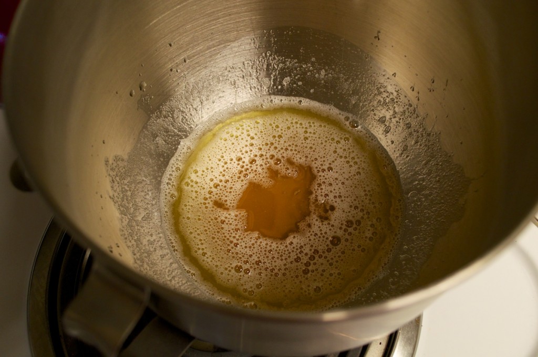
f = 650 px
camera-to-melted butter at pixel (282, 209) distance: 31.2cm.
distance from camera to the surface at (197, 101): 32.9cm.
the surface at (382, 193) depth from viewpoint: 31.7cm.
the surface at (145, 148) depth value: 30.4cm.
depth reading for the surface at (1, 299): 25.3cm.
dist the melted butter at pixel (282, 209) to the surface at (1, 299): 13.1cm.
